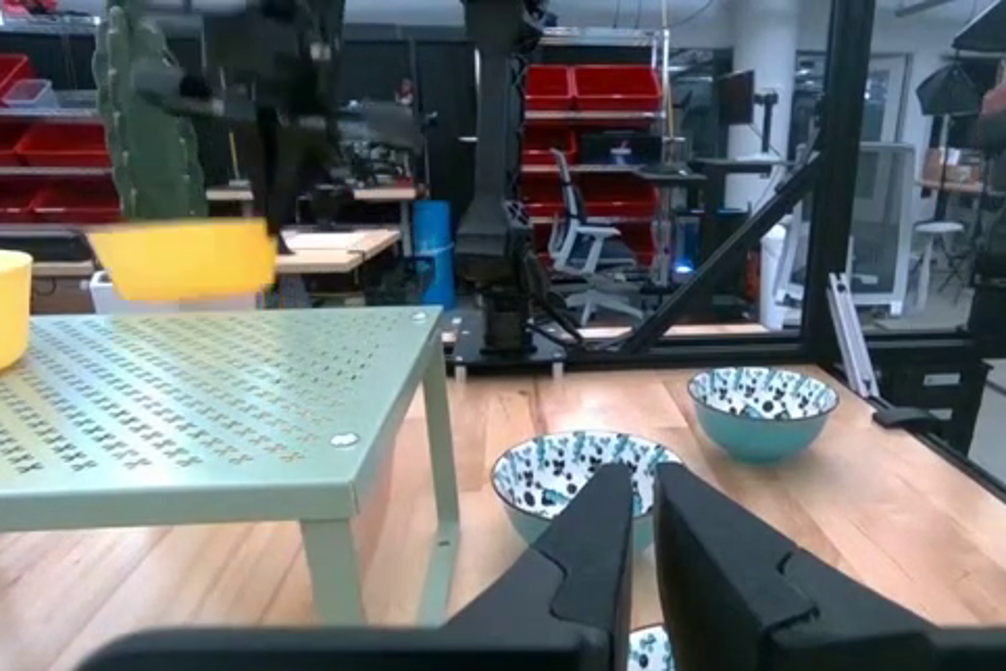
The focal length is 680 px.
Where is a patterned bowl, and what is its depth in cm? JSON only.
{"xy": [784, 403], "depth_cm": 58.9}
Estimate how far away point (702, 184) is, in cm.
353.0
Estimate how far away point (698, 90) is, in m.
4.31
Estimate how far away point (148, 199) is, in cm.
58.6
